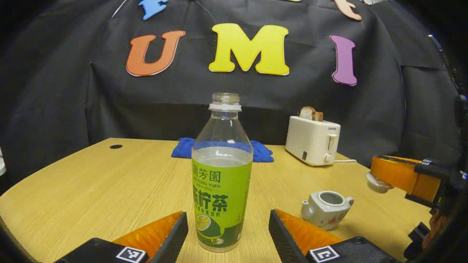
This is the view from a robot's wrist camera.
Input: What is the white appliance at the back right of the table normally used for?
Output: Toasting bread
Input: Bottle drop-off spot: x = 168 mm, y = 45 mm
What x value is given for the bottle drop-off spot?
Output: 168 mm
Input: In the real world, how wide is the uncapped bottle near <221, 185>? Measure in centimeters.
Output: 5.1 centimetres.
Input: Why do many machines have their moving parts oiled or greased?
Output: Lubrication reduces friction and wear between the parts that rub together.
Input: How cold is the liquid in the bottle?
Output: The photo can't show the liquid's temperature, so I can't tell.
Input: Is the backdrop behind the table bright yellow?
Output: No, it's black.
